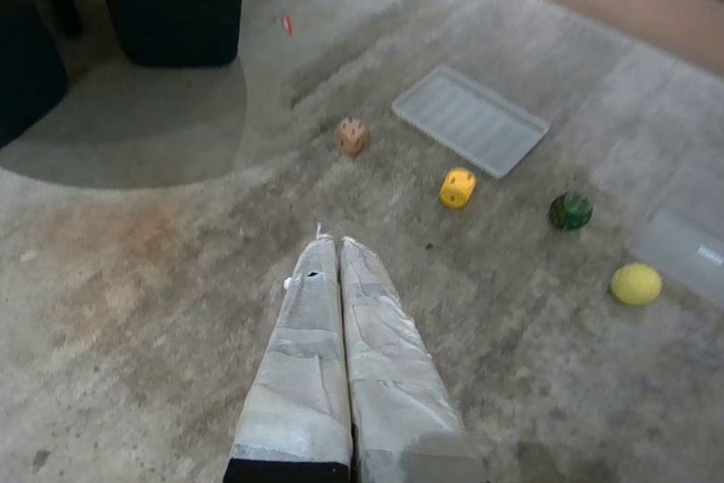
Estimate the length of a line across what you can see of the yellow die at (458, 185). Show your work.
Physical size ~ 6.8 cm
Endpoints: (449, 206), (466, 169)
Apparent size = sqrt((466 - 449)**2 + (206 - 169)**2) = 41 px
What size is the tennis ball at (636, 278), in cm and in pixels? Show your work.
Physical size ~ 6.5 cm
Endpoints: (636, 263), (636, 305)
Apparent size = 305 - 263 = 42 px
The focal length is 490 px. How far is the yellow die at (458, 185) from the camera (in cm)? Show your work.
Distance = focal length * physical size / apparent size = 490 * 6.8 / 41 = 81.3 cm
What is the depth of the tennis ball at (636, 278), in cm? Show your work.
Distance = focal length * physical size / apparent size = 490 * 6.5 / 42 = 75.8 cm
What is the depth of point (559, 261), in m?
0.82
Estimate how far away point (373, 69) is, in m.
1.06
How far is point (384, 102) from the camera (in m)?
1.01
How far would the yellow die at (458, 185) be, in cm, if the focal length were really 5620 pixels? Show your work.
Distance = focal length * physical size / apparent size = 5620 * 6.8 / 41 = 932.1 cm
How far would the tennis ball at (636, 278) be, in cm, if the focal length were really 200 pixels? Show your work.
Distance = focal length * physical size / apparent size = 200 * 6.5 / 42 = 31.0 cm
